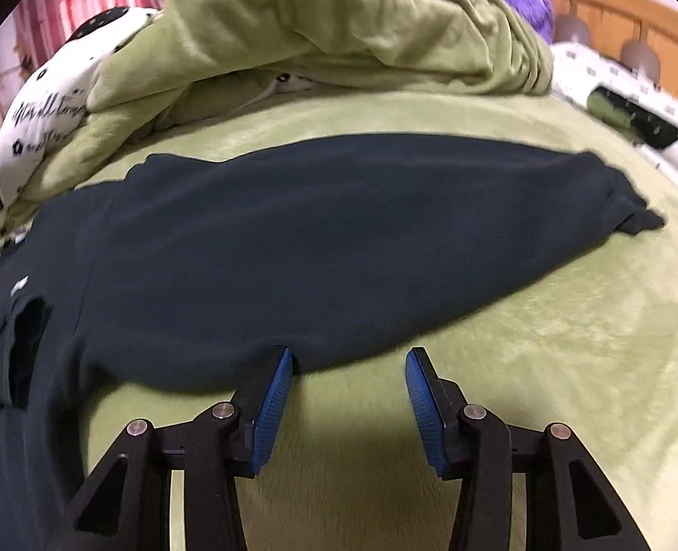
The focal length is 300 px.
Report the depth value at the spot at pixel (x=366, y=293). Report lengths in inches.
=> about 5.2 in
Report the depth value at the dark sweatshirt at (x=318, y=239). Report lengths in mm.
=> about 152 mm
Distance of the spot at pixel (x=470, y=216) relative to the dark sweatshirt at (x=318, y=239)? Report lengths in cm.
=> about 8.1 cm
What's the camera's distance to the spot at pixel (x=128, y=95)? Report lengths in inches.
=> about 10.8 in
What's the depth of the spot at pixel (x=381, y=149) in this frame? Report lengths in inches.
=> about 7.8 in
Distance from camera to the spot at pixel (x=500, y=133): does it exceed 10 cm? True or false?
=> true
